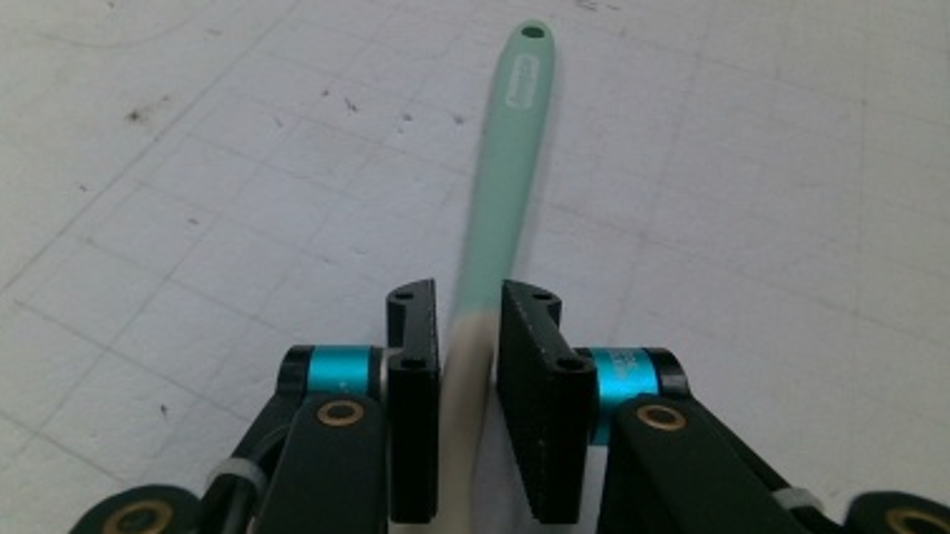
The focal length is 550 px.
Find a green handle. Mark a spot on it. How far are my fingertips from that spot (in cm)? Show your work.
Where the fingertips would meet: at (462, 338), depth ≈ 11.4 cm
Green handle: at (517, 107), depth ≈ 15.1 cm
Forward = object depth − fingertip depth = 15.1 − 11.4 = 3.7 cm
Right of the fingertips ≈ 1.8 cm
Down from the fingertips ≈ -6.2 cm
Distance = √(forward² + right² + down²) = √(3.7² + 1.8² + (-6.2)²) = 7.4 cm
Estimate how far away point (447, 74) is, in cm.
16.3
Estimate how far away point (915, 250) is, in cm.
13.3
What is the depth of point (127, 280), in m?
0.122
